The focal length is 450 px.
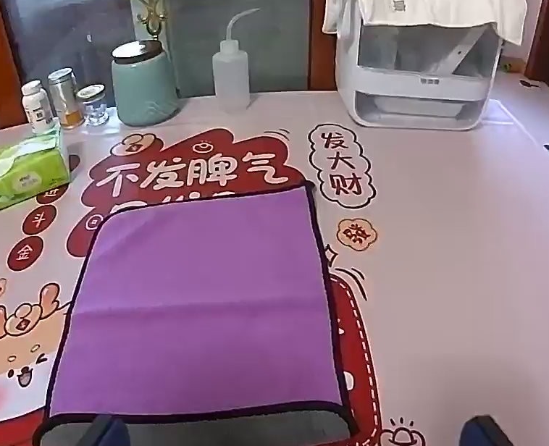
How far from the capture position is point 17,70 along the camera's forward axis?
78.7cm

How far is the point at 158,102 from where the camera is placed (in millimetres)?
751

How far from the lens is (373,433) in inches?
13.96

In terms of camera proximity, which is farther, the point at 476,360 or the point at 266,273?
the point at 266,273

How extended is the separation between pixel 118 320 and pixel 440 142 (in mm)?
575

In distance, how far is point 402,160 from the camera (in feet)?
2.196

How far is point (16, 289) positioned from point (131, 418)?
0.260 m

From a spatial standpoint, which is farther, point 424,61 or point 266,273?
point 424,61

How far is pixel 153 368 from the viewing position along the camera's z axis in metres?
0.405

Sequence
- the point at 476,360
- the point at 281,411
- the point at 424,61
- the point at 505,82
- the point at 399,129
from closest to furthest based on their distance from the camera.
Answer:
the point at 281,411, the point at 476,360, the point at 424,61, the point at 399,129, the point at 505,82

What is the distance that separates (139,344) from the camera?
0.426 metres

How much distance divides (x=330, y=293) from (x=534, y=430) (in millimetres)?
261

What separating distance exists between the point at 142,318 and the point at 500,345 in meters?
0.385

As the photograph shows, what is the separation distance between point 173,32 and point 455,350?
74.4 centimetres

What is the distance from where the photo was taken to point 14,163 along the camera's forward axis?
59.6 cm

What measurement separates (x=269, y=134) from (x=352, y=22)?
9.03 inches

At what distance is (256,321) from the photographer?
44.6cm

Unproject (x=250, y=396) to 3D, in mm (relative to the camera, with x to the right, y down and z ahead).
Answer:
(-22, 157, 382)

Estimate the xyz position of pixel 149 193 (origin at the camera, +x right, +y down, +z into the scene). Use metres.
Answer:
(-0.178, -0.045, 0.619)

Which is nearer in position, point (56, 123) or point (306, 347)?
point (306, 347)

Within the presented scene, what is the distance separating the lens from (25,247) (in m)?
0.552

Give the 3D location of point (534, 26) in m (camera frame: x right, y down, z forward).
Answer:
(1.920, -1.593, 2.731)

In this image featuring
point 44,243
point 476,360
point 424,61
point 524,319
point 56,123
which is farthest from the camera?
point 56,123
